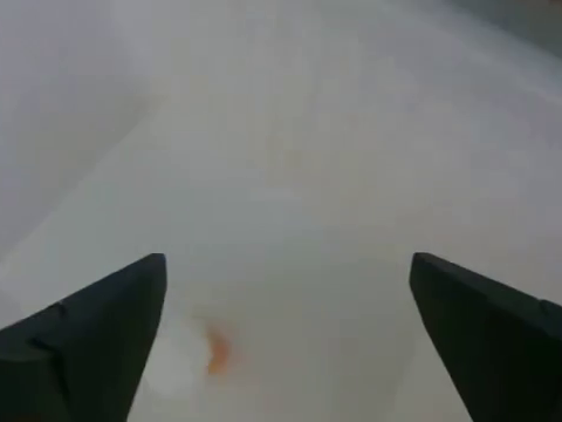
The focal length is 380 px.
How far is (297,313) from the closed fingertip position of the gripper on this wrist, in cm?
22.5

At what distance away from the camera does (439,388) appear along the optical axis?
12.39 inches

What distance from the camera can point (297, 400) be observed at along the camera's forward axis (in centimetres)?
29.9

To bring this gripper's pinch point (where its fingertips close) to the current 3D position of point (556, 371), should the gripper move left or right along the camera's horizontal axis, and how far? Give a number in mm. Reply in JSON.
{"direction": "right", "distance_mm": 40}

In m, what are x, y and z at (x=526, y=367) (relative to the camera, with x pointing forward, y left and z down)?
(0.070, -0.044, 0.028)

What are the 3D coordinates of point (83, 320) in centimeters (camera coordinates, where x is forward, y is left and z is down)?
(6.5, 3.5, 1.9)

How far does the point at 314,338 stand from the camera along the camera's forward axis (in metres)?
0.318

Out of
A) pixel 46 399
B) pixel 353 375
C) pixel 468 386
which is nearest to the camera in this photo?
pixel 46 399

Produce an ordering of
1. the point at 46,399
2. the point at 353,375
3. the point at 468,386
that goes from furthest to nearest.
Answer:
the point at 353,375 → the point at 468,386 → the point at 46,399

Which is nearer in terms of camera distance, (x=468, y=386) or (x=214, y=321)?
(x=468, y=386)

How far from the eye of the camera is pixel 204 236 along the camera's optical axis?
34.1 cm

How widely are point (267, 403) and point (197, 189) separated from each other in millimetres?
194

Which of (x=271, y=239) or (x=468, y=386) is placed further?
(x=271, y=239)

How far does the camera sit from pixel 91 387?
0.066 meters

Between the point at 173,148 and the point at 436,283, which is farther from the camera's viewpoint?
the point at 173,148

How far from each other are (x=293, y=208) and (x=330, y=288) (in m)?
0.081

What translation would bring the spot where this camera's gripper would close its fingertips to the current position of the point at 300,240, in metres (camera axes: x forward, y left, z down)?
(0.236, -0.012, 0.008)

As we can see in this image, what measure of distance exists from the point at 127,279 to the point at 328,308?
261 mm

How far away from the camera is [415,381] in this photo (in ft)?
1.031

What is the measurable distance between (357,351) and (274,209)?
141mm

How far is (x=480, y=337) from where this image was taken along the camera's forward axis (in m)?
0.082

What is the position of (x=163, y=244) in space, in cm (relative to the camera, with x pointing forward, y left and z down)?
(33.7, 10.6, 3.0)

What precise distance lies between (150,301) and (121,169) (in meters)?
0.298

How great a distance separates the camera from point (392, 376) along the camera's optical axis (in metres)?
0.314

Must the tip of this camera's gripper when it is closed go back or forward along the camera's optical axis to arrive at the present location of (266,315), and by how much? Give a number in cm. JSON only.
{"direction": "forward", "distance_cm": 21.2}

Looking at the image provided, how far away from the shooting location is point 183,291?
1.064ft

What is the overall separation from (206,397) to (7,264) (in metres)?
0.211
